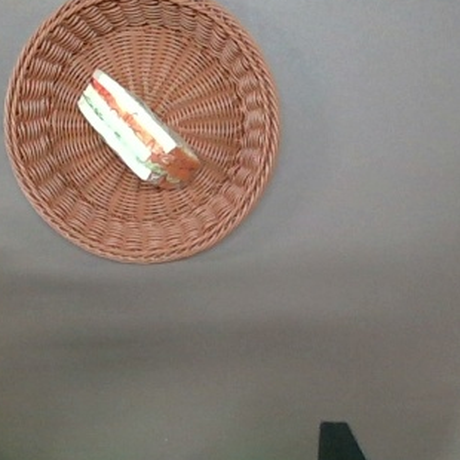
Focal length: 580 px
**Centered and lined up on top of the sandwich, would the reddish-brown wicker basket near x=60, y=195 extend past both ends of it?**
yes

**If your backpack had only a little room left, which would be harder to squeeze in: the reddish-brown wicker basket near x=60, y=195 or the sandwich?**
the reddish-brown wicker basket

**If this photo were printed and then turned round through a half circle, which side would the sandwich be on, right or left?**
right

